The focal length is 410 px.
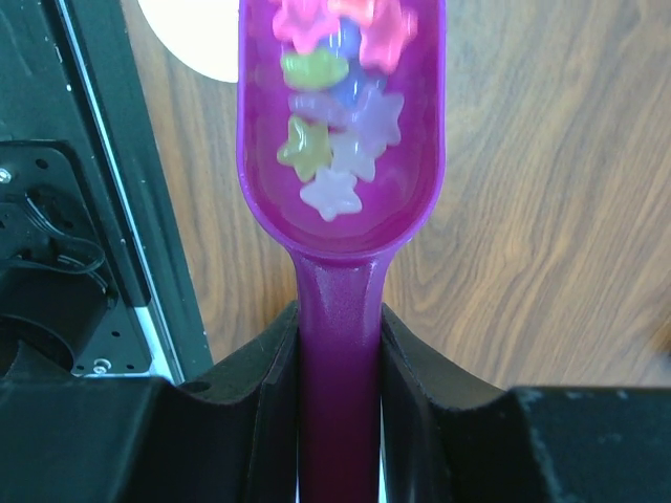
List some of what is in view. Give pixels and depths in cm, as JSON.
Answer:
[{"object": "scoop", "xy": [341, 237], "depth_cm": 10.9}]

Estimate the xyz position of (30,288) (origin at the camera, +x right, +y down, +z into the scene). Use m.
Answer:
(-0.179, 0.018, 0.233)

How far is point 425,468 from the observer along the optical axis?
0.060 m

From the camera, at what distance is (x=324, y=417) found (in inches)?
4.24

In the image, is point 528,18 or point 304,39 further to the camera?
point 528,18

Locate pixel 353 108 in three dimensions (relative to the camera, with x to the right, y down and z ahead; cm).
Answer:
(0.3, -4.0, 11.1)

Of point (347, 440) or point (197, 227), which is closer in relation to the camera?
point (347, 440)

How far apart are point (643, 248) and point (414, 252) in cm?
17.0

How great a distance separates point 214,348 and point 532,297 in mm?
263

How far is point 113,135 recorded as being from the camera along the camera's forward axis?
0.246 m

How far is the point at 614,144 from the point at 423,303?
0.543ft

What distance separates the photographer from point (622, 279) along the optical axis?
0.318 metres

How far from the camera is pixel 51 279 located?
24.6cm

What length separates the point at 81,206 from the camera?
0.250m

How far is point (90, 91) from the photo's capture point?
0.737 feet

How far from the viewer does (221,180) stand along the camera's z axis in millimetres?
252

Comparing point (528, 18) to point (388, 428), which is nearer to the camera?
point (388, 428)

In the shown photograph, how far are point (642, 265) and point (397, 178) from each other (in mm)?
291
